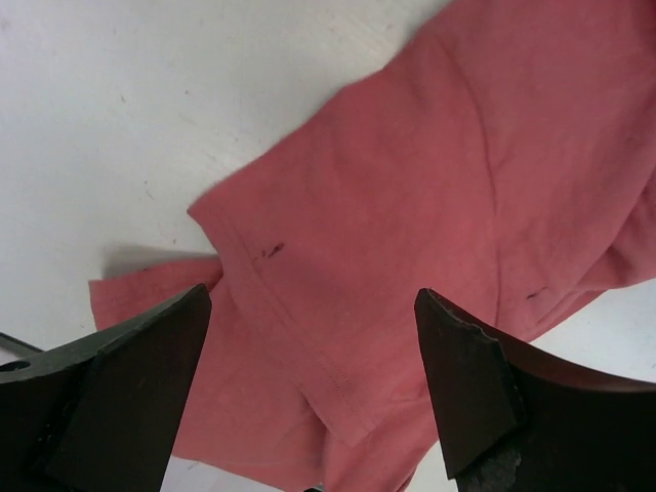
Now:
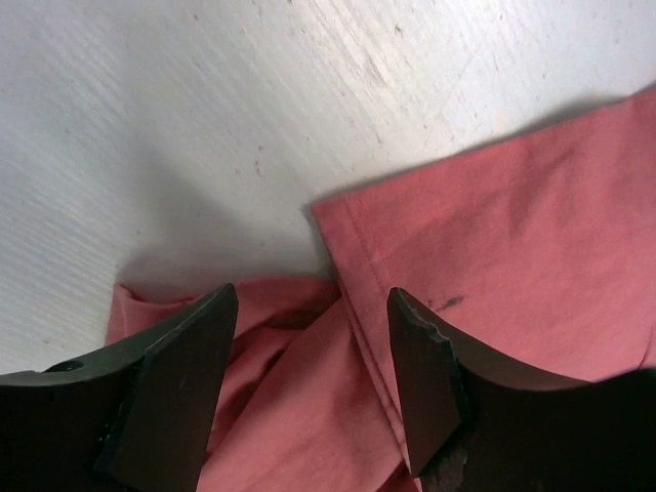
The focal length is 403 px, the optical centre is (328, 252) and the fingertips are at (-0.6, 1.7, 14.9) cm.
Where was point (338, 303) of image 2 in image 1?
[224, 273]
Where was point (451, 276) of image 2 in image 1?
[273, 230]
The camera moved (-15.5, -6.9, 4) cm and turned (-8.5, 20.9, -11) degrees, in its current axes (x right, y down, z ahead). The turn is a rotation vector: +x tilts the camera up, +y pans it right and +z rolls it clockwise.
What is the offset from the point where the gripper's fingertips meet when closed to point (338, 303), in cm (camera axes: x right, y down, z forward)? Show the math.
In image 1: (224, 273)
Lens distortion: small
Corrected for the turn = (224, 273) rotated by (8.5, -20.9, 11) degrees = (45, 171)
Shift in x = 45 - 338 = -293 px
Pixels from centre = 45 - 328 = -283 px
Depth = (focal length * move right - pixels from centre * move ahead) / shift = (403 * (-15.5) - (-283) * 4) / (-293) = (-6246.5 - (-1132)) / (-293) = -5114.5 / (-293) = 17.5 cm
Right of the camera = (x - centre x) * depth / focal length = (338 - 328) * 17.5 / 403 = 0.4 cm
Down from the camera = (y - centre y) * depth / focal length = (303 - 252) * 17.5 / 403 = 2.2 cm
From the fingertips = (right, down, depth) - fingertips = (0.4, 2.2, 17.5) - (-0.6, 1.7, 14.9) = (1.0, 0.5, 2.6) cm
Between the fingers? no
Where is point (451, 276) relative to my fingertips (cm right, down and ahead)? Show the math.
In image 1: (273, 230)
Lens distortion: small
Corrected for the turn = (273, 230) rotated by (8.5, -20.9, 11) degrees = (118, 135)
Shift in x = 118 - 451 = -333 px
Pixels from centre = 118 - 328 = -210 px
Depth = (focal length * move right - pixels from centre * move ahead) / shift = (403 * (-15.5) - (-210) * 4) / (-333) = (-6246.5 - (-840)) / (-333) = -5406.5 / (-333) = 16.2 cm
Right of the camera = (x - centre x) * depth / focal length = (451 - 328) * 16.2 / 403 = 4.9 cm
Down from the camera = (y - centre y) * depth / focal length = (276 - 252) * 16.2 / 403 = 1.0 cm
From the fingertips = (right, down, depth) - fingertips = (4.9, 1.0, 16.2) - (-0.6, 1.7, 14.9) = (5.5, -0.7, 1.3) cm
Between the fingers? no
